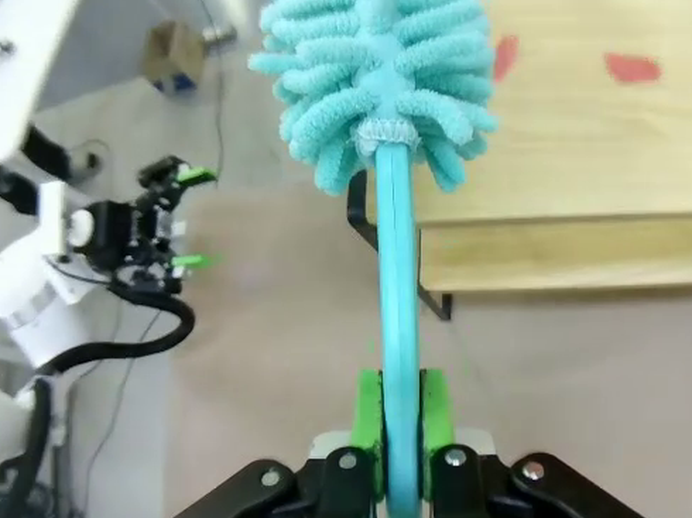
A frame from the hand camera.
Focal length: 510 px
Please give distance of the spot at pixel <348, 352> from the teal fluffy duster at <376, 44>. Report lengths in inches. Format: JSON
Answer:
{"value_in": 22.0}
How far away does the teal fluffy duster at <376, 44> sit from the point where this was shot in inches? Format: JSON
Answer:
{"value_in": 5.2}
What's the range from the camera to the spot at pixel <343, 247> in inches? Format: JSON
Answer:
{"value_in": 27.7}
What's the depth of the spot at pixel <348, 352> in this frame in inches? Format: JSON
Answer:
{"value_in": 26.0}
